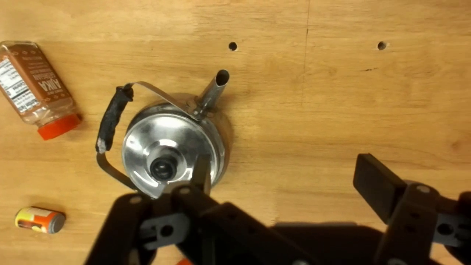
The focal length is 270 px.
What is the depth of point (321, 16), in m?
0.27
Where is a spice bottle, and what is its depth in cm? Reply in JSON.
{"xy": [36, 81], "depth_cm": 28.3}
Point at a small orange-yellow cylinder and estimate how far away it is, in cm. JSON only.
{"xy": [39, 220], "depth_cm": 35.8}
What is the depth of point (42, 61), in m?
0.30
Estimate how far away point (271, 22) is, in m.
0.28
